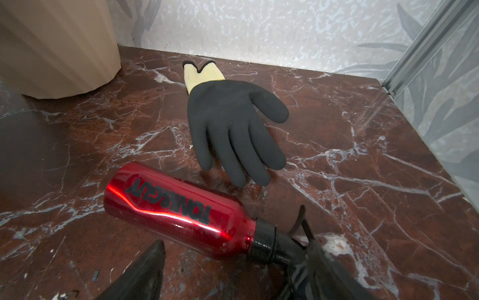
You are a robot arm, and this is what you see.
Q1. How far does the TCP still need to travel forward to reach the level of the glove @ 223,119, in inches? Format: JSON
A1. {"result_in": 5.5}

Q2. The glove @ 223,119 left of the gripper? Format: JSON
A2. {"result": true}

